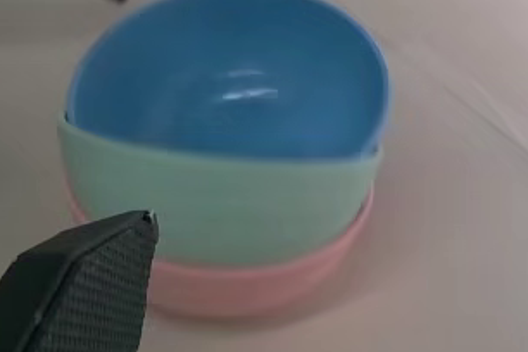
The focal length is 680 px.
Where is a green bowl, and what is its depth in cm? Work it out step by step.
Location: (266, 216)
Edges: (69, 185), (354, 216)
Span in pixels = √((354 − 69)² + (216 − 185)²) = 287 px
Actual span ≈ 11.0 cm
Distance from the camera = focal length × actual span ÷ span in pixels = 680 × 11.0 ÷ 287 = 26.1 cm
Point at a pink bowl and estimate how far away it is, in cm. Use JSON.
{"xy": [185, 290], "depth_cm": 26.2}
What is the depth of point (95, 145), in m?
0.238
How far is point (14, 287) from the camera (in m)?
0.072
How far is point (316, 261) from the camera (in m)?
0.277
